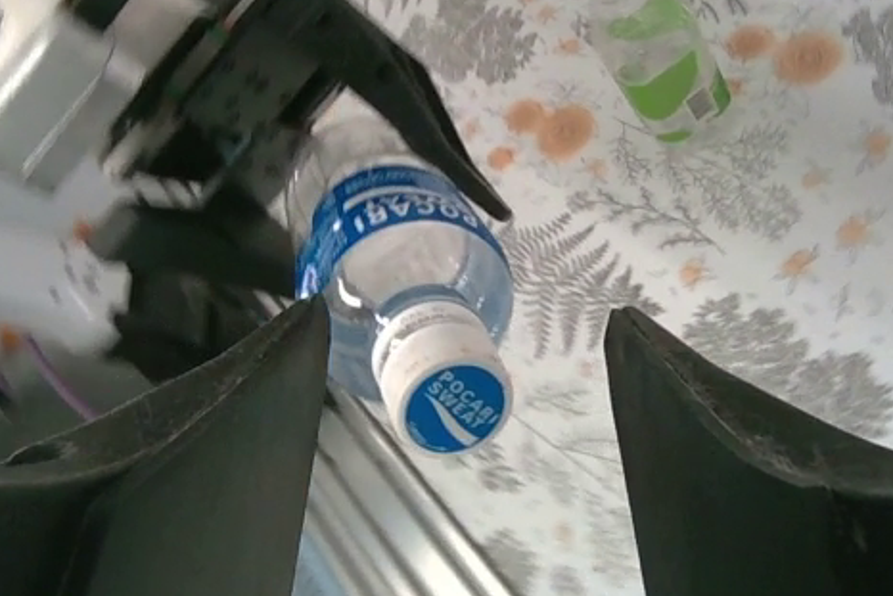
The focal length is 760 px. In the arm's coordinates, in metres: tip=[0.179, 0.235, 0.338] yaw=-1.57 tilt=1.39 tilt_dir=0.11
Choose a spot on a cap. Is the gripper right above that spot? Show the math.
Cap: at (445, 397)
Going straight down, the gripper lands at: (784, 510)
Gap right in the picture ≈ -0.018 m
Gap up in the picture ≈ -0.008 m (measured parallel to the ground, though from here the point appears above the landing spot)
Picture right, in the arm's axes = (cos(yaw), sin(yaw)) = (cos(-1.57), sin(-1.57)) = (0.001, -1.000)
Picture up, in the arm's axes = (-sin(yaw), cos(yaw)) = (1.000, 0.001)
Move = gap right * picture right + gap up * picture up = -0.018 * (0.001, -1.000) + (-0.008) * (1.000, 0.001) = (-0.008, 0.018) m
Goal = tip + move = (0.179, 0.235) + (-0.008, 0.018) = (0.171, 0.253) m
Distance to move = sqrt((-0.008)^2 + 0.018^2) = 0.01970 m
Lined up (within 0.02 m)? 0.01970 < 0.02, so yes
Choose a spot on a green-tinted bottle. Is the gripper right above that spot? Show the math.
Green-tinted bottle: at (664, 62)
Going straight down, the gripper lands at: (784, 510)
Gap right in the picture ≈ -0.006 m
Gap up in the picture ≈ 0.228 m
Picture right, in the arm's axes = (cos(yaw), sin(yaw)) = (cos(-1.57), sin(-1.57)) = (0.001, -1.000)
Picture up, in the arm's axes = (-sin(yaw), cos(yaw)) = (1.000, 0.001)
Move = gap right * picture right + gap up * picture up = -0.006 * (0.001, -1.000) + 0.228 * (1.000, 0.001) = (0.228, 0.006) m
Goal = tip + move = (0.179, 0.235) + (0.228, 0.006) = (0.407, 0.241) m
Distance to move = sqrt(0.228^2 + 0.006^2) = 0.228 m
Lined up (within 0.02 m)? 0.228 >= 0.02, so no
